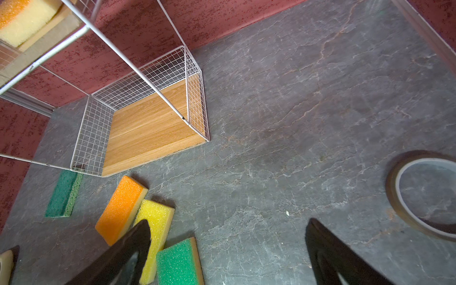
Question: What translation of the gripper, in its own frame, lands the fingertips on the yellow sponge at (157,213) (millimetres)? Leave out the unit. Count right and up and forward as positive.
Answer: [-125, -167, 150]

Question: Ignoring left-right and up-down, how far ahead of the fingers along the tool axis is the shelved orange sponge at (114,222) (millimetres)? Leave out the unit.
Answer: 163

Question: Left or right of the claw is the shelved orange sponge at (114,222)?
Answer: left

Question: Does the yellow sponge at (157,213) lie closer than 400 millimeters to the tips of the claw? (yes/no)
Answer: Yes.

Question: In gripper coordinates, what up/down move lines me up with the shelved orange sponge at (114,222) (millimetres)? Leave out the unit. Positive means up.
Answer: -206

